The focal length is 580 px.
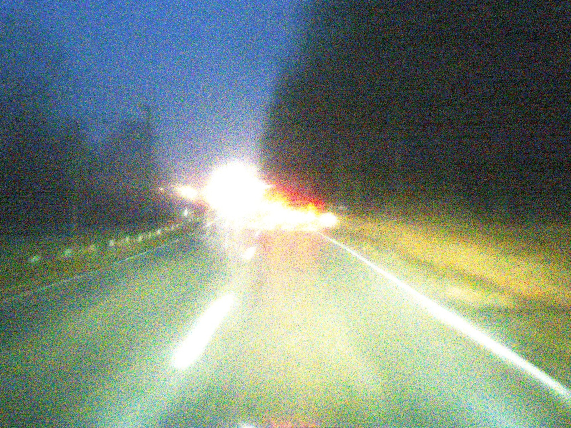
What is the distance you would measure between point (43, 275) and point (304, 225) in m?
19.4

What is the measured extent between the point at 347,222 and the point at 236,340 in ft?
100

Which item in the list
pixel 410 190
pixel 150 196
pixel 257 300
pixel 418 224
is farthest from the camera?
pixel 150 196

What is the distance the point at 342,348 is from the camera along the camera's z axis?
6.42 m

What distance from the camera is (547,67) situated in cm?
1522

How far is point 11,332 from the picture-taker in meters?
7.06

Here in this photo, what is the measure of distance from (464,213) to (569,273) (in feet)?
53.3

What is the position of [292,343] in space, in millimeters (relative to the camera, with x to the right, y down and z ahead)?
(76, 1433, 6692)

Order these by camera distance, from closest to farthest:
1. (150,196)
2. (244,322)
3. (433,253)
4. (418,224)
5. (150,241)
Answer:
1. (244,322)
2. (433,253)
3. (150,241)
4. (418,224)
5. (150,196)

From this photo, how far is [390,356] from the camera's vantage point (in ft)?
20.1

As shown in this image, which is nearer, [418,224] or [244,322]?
[244,322]

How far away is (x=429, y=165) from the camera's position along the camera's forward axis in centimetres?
3771

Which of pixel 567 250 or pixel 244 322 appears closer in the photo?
pixel 244 322

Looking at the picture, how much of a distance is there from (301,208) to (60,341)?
23.9 meters

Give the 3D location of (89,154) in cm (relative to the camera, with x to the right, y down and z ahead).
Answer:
(-579, -166, 1718)

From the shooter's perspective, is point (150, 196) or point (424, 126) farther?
point (150, 196)

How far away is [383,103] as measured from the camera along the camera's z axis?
40.7m

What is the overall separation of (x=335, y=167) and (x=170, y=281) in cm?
4584

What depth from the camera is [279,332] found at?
7.23 metres

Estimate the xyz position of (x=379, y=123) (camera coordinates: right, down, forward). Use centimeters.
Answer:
(671, -616, 4094)

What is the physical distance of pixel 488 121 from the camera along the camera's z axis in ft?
66.1

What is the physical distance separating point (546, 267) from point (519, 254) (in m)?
1.69

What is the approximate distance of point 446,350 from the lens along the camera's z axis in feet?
21.4
